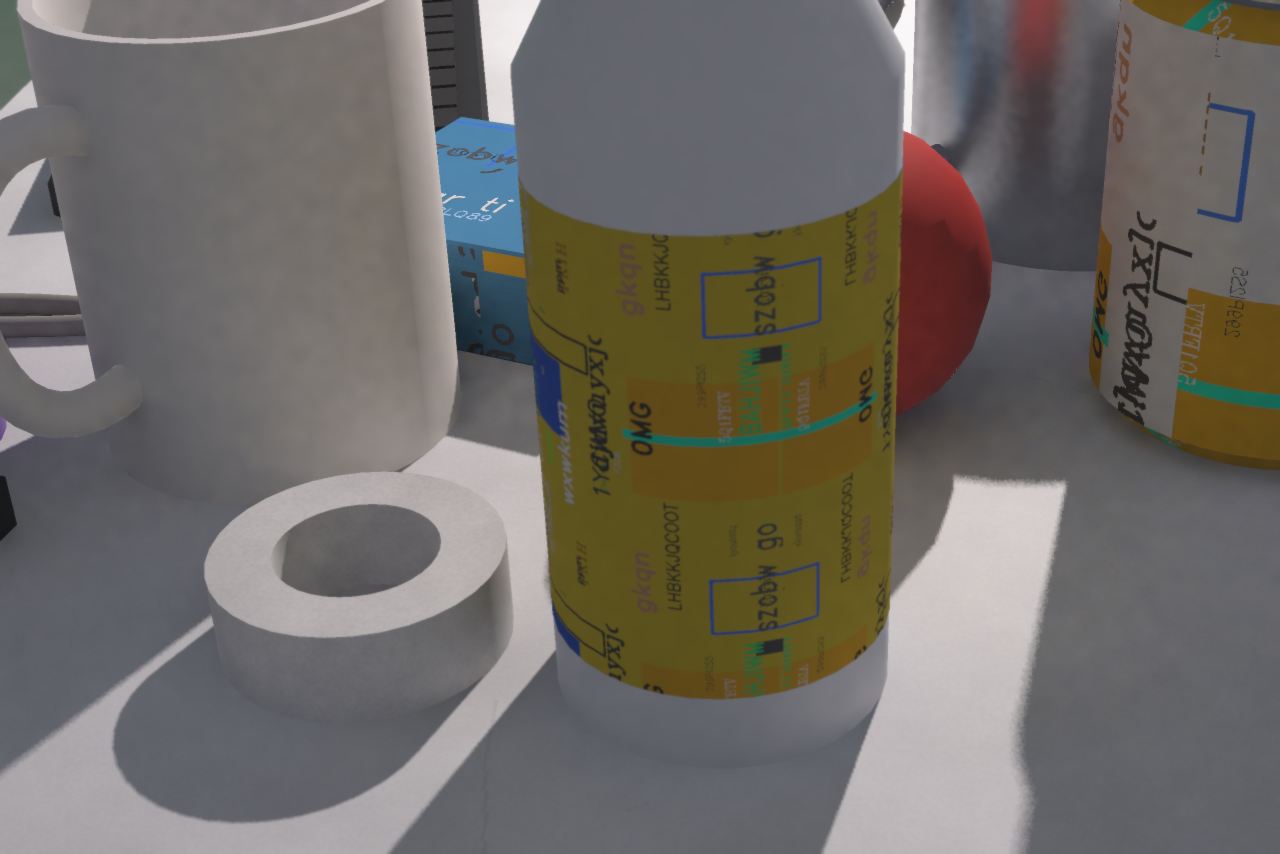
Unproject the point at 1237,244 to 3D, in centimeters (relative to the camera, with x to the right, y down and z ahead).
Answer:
(11.9, -3.6, 37.0)

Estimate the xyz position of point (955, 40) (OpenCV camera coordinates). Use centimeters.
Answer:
(8.1, -10.0, 47.7)

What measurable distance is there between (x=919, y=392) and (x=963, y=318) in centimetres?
1.9

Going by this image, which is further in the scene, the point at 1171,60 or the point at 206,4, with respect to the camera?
the point at 206,4

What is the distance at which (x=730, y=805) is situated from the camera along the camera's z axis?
31.1 centimetres

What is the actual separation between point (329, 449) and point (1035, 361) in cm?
16.9

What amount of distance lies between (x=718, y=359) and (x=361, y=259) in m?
0.128

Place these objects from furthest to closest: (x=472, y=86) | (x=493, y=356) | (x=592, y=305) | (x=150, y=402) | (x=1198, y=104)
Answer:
(x=472, y=86) → (x=493, y=356) → (x=150, y=402) → (x=1198, y=104) → (x=592, y=305)

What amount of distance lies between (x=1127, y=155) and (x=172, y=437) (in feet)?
0.692

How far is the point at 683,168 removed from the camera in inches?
10.44

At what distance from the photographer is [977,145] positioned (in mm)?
484

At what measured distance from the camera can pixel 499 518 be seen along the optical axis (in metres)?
0.357

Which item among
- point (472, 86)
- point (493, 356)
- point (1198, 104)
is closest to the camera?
point (1198, 104)

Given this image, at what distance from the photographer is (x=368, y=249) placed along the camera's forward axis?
1.264 feet

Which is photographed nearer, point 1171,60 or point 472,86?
point 1171,60

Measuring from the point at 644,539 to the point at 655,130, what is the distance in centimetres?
7.0

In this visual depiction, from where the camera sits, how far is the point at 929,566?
0.370m

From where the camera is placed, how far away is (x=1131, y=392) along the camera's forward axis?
1.325 ft

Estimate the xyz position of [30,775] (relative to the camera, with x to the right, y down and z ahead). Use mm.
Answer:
(-107, 61, 325)

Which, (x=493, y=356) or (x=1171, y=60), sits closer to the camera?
(x=1171, y=60)

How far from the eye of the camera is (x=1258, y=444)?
38.8 cm

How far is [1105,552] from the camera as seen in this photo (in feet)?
1.220

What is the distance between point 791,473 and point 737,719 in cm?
4.8
